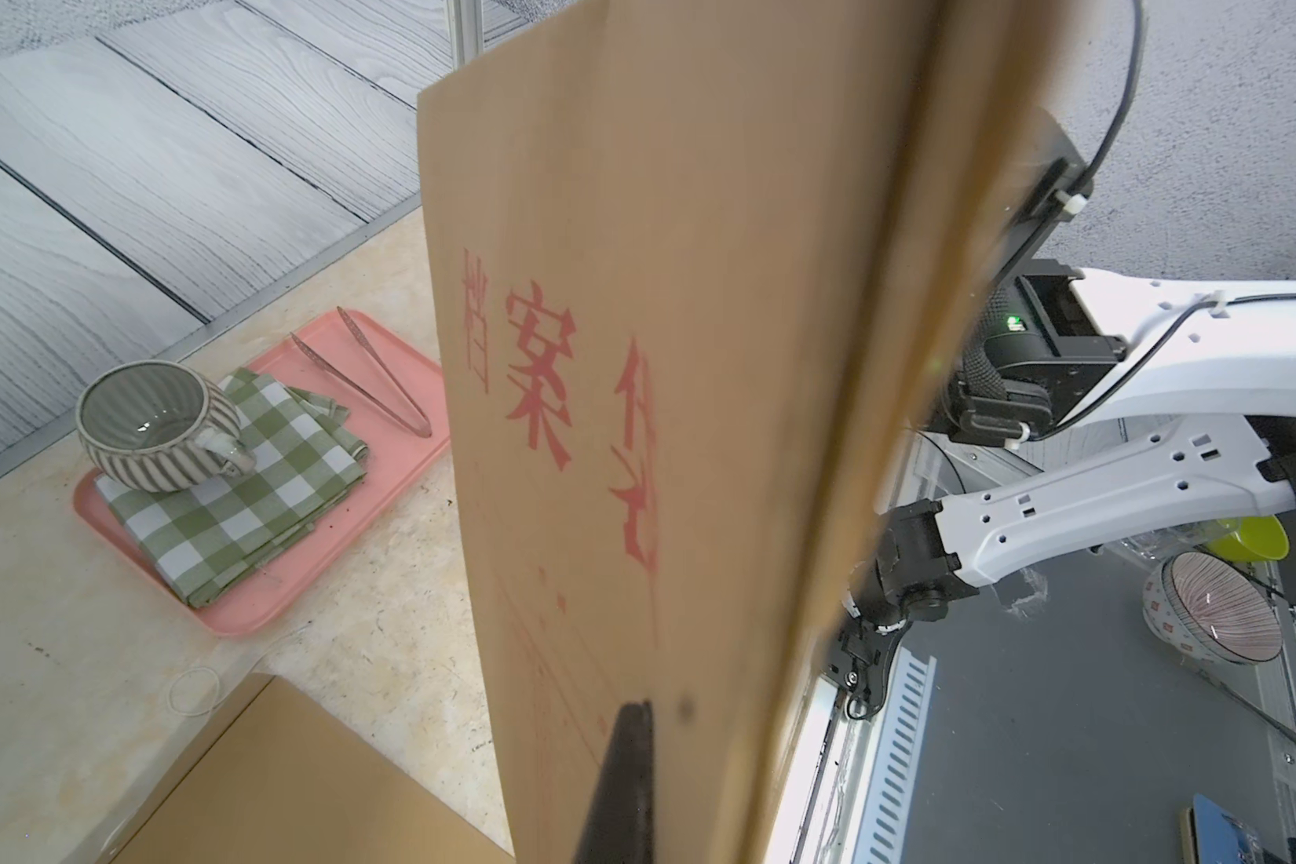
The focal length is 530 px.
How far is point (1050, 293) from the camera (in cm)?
26.1
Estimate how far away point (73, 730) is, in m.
0.38
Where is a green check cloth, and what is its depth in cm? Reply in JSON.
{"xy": [209, 532], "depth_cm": 45.2}
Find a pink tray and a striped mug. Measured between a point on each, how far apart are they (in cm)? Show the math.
Pink tray: at (262, 594), depth ≈ 44.8 cm
Striped mug: at (158, 421), depth ≈ 45.6 cm
Offset across the image ≈ 16.9 cm
Depth offset = 45.6 − 44.8 = 0.8 cm
Total distance = √(offset across the image² + depth offset²) = √(16.9² + 0.8²) = 16.9 cm
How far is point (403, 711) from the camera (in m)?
0.43
